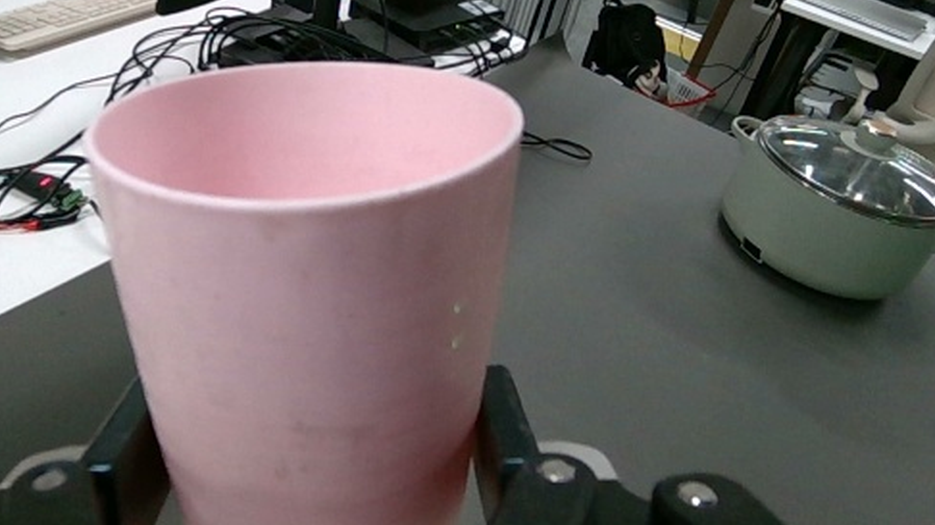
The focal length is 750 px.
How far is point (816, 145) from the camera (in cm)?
92.9
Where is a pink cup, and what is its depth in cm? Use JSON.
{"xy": [310, 216], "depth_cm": 9.2}
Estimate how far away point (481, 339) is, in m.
0.122
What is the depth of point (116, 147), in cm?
12.3
